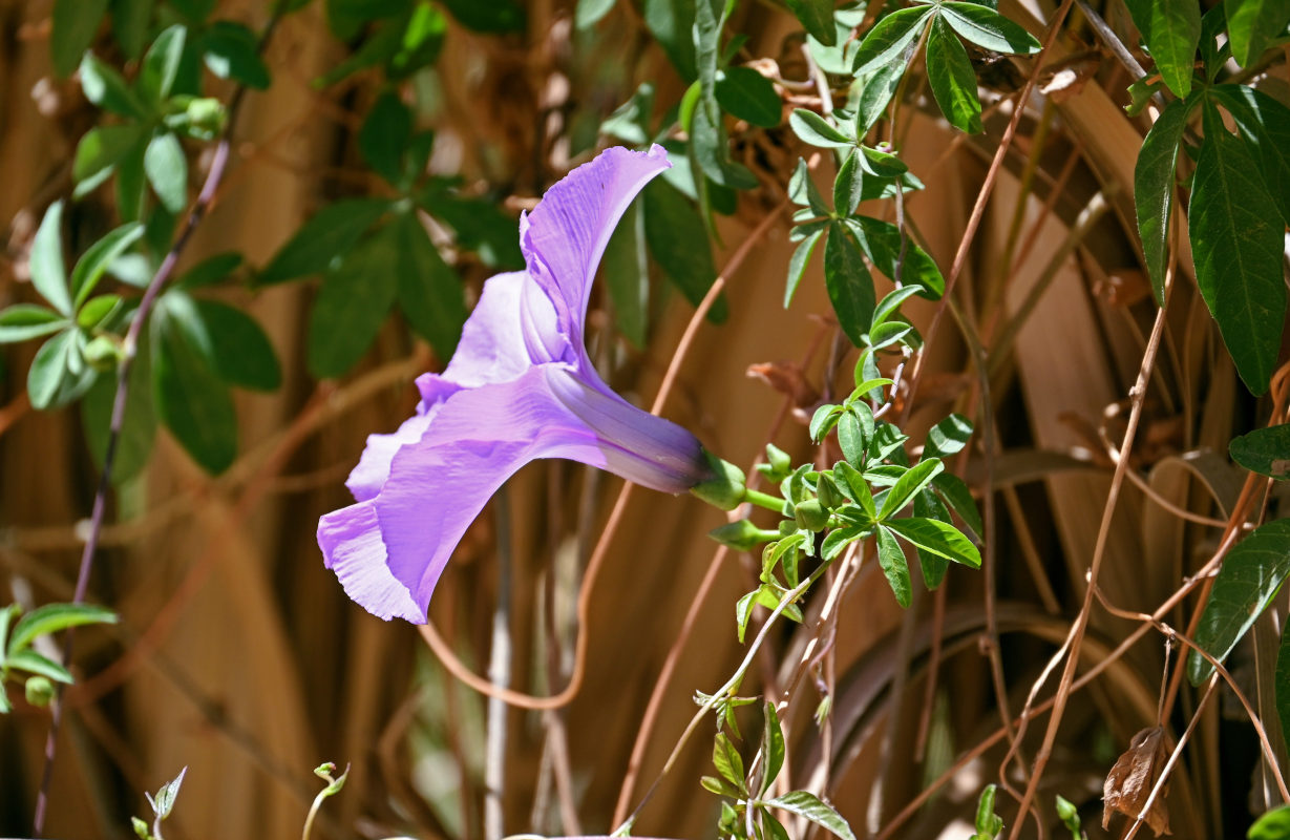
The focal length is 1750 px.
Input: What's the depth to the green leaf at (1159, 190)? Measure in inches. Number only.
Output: 10.6
